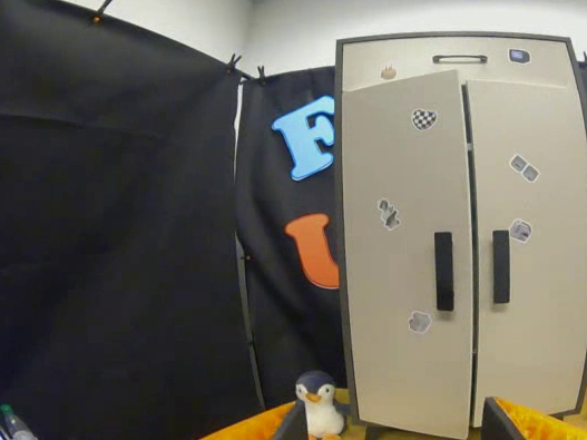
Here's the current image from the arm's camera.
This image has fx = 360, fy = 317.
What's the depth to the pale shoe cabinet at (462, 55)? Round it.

65 cm

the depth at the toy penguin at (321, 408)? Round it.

83 cm

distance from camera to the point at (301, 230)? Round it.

133 cm

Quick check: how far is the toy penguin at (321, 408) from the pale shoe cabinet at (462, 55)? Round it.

105 cm

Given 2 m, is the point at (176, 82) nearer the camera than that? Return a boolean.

true

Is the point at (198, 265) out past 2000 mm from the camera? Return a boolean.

false

